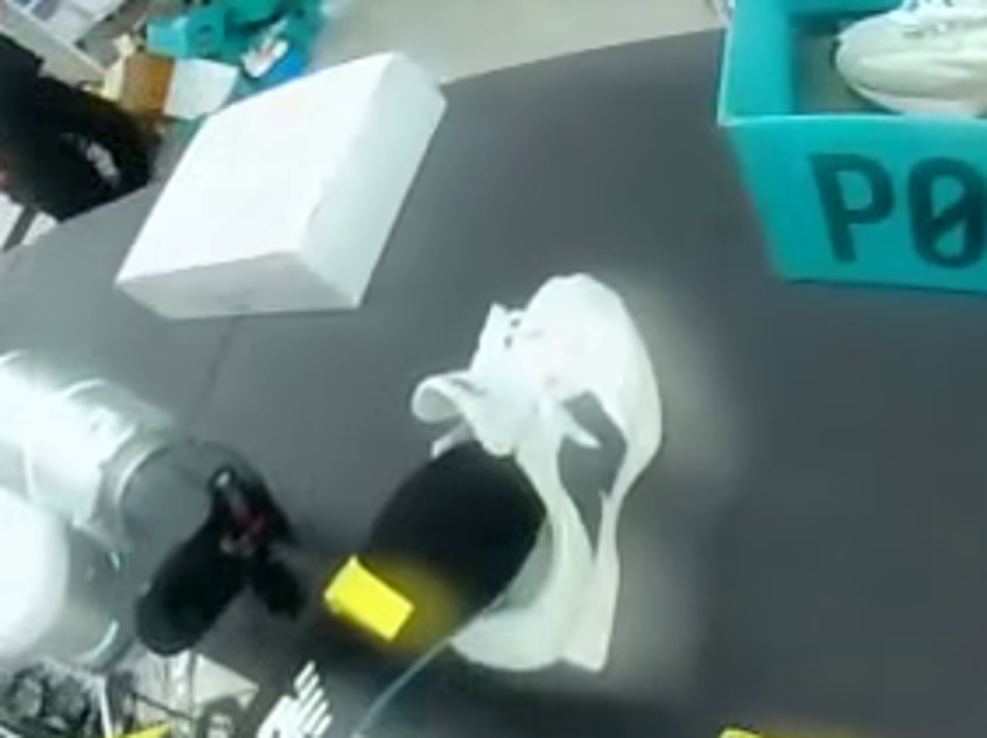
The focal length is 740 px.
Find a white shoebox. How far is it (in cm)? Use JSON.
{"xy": [278, 208], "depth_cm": 70.0}
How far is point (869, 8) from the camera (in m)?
0.476
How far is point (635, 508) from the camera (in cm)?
49.4
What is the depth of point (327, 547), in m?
0.635
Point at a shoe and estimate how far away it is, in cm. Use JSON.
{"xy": [558, 396], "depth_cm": 46.5}
